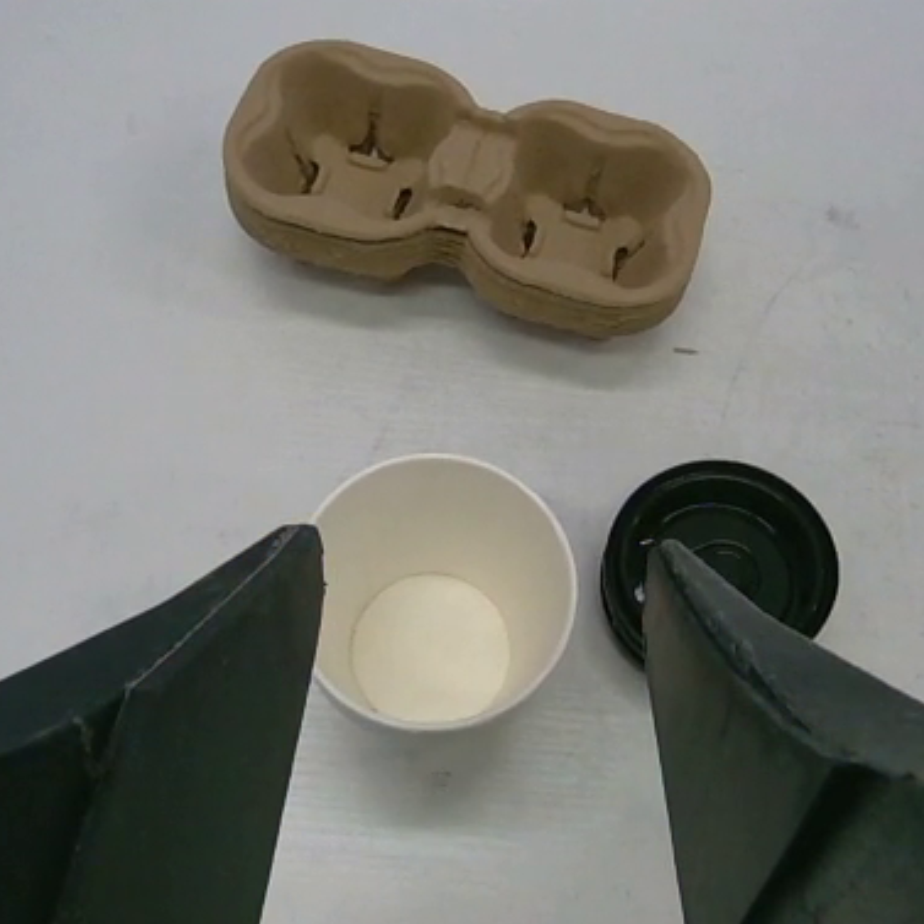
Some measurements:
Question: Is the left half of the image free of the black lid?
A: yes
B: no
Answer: A

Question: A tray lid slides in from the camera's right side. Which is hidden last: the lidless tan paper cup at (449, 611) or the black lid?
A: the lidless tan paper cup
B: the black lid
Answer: A

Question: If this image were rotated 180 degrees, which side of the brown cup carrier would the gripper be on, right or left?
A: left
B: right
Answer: A

